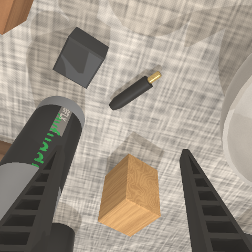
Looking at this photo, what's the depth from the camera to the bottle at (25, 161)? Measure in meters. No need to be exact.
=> 0.15 m.
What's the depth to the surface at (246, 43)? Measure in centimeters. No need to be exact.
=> 18 cm.
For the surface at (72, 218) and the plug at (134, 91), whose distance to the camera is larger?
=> The surface at (72, 218).
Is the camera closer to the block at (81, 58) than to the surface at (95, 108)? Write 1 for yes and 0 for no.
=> 1
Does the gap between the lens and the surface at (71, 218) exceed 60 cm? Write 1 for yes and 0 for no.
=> 0
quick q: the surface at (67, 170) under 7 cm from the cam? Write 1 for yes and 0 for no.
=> 0
